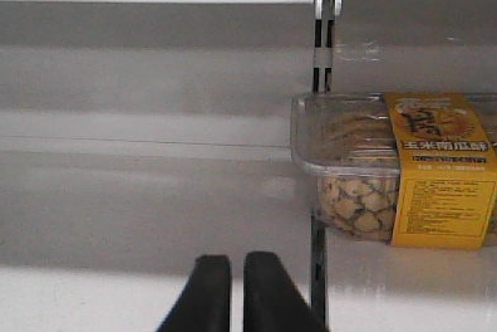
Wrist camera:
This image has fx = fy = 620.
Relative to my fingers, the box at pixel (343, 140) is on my right.
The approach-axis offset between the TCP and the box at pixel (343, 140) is 38.6 centimetres.
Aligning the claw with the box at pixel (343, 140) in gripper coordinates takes 9.7 centimetres to the right and 11.1 centimetres down.
